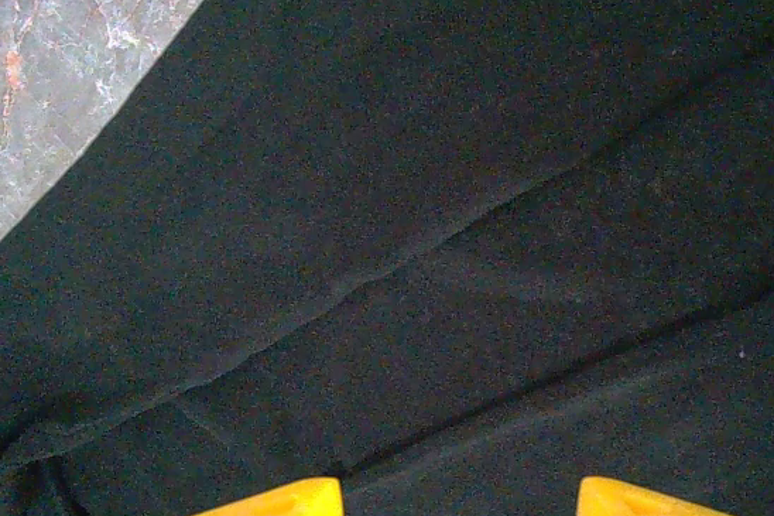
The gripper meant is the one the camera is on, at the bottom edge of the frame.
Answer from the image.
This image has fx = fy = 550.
[request] The black cloth near column 472, row 236 — how much sideways and how much up or down to line up, in mm?
[reply] right by 4 millimeters, up by 19 millimeters
[request] how far in front of the tool tip is the black cloth near column 472, row 236, along the approach
(Unit: mm)
[reply] 79 millimeters
